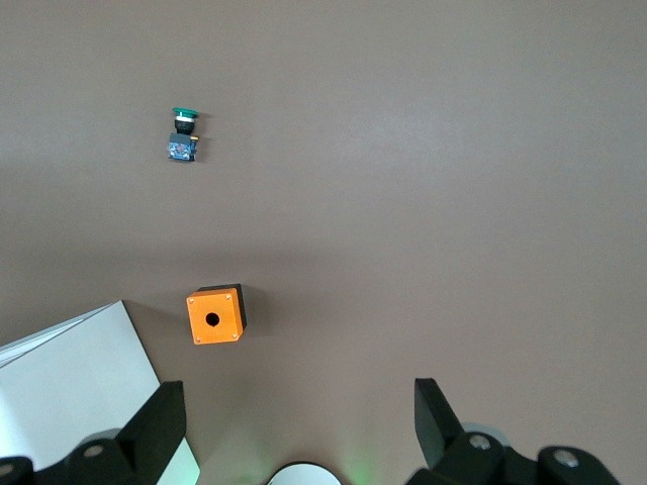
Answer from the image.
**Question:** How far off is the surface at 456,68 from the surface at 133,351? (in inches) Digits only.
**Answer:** 27.1

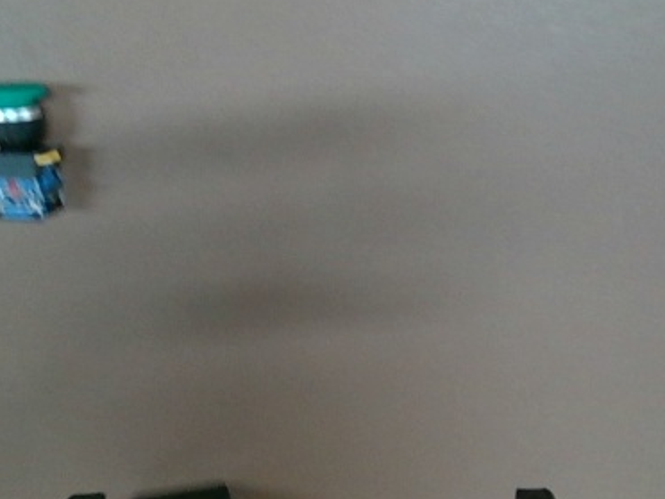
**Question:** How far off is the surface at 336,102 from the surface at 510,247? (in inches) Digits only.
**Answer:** 5.3

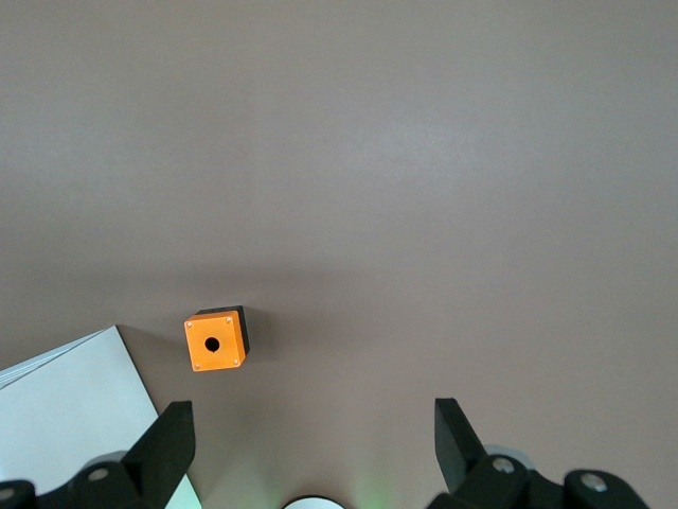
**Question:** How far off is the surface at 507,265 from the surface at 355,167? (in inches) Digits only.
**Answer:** 11.0

